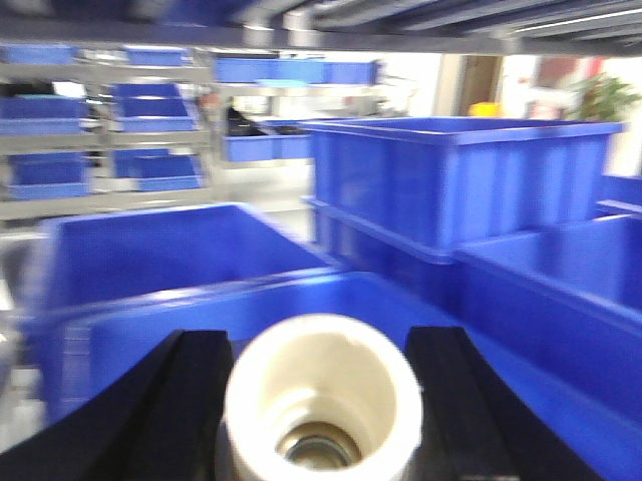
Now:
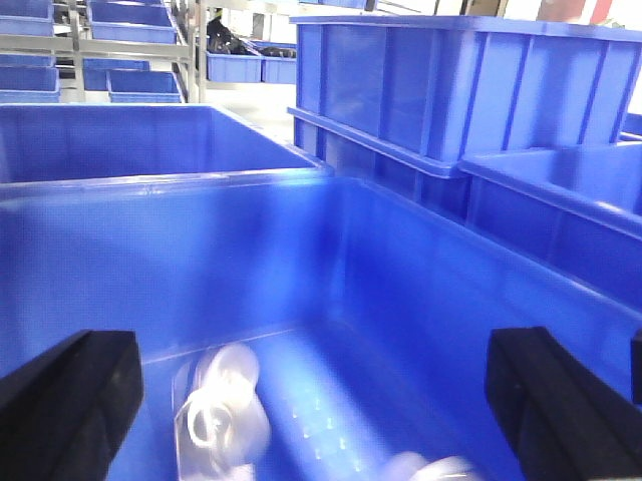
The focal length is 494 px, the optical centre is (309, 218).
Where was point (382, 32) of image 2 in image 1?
[382, 143]
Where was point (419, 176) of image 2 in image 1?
[420, 263]
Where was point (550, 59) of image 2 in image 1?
[524, 157]
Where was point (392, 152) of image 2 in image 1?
[395, 242]
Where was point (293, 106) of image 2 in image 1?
[310, 196]
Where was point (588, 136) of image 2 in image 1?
[567, 214]
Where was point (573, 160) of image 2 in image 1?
[554, 241]
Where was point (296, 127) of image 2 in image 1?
[312, 215]
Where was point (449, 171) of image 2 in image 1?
[445, 258]
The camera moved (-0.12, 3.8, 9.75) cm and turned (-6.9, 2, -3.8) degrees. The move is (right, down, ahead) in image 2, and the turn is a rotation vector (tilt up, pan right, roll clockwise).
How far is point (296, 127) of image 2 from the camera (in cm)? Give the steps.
In image 1: (312, 215)
Lens distortion: small
Without the rotation = (312, 215) rotated by (6.9, -2, 3.8) degrees = (297, 155)
Disparity in y = 155 - 127 = 28 px
Pixels from centre = 155 - 218 = -63 px
Depth = (focal length × move down - pixels from centre × move ahead) / disparity = (494 × 3.8 - (-63) × 9.75) / 28 = (1877.2 - (-614.25)) / 28 = 2491.45 / 28 = 89.0 cm
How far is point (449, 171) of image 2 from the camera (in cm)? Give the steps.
In image 1: (445, 258)
Lens distortion: small
Without the rotation = (445, 258) rotated by (6.9, -2, 3.8) degrees = (425, 207)
Disparity in y = 207 - 171 = 36 px
Pixels from centre = 207 - 218 = -11 px
Depth = (focal length × move down - pixels from centre × move ahead) / disparity = (494 × 3.8 - (-11) × 9.75) / 36 = (1877.2 - (-107.25)) / 36 = 1984.45 / 36 = 55.1 cm
